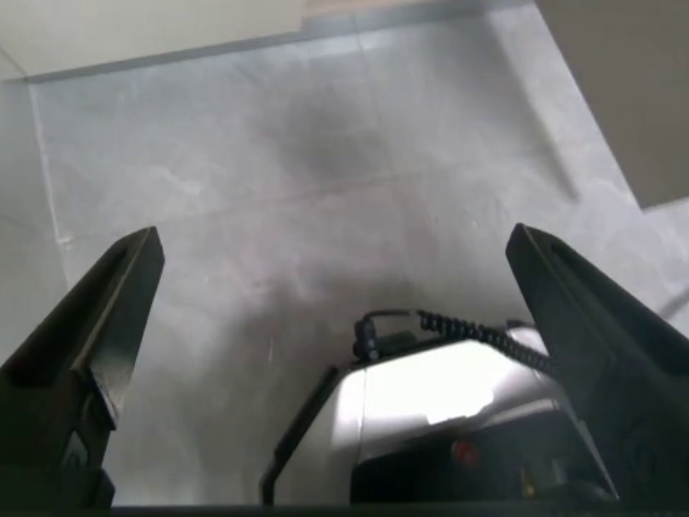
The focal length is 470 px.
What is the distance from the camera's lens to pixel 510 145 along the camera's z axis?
0.85 metres

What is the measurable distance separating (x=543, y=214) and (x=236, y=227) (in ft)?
1.75

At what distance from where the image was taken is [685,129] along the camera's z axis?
2.056 ft

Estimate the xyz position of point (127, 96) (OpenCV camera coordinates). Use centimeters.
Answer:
(-34.4, -25.5, 70.5)

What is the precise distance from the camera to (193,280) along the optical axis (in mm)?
716

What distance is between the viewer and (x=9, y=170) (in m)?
0.55

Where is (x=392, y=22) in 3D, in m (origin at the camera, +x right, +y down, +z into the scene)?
(0.081, -0.407, 0.814)

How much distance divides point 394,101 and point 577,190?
0.37 metres

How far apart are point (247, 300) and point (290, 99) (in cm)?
33.9

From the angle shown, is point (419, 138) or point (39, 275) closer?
point (39, 275)

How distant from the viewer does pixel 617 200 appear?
2.886 ft

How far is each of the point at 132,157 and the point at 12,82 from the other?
18.6 cm

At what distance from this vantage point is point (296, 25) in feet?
2.19

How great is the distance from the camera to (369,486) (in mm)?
505

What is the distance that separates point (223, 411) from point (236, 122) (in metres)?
0.46

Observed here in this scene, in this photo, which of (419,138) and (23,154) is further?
(419,138)

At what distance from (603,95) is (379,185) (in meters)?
0.35

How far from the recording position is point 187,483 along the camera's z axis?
2.260 feet

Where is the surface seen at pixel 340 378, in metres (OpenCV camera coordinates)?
(-0.006, 0.133, 0.515)

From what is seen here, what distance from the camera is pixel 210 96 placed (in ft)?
2.42

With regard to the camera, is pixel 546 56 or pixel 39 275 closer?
pixel 39 275
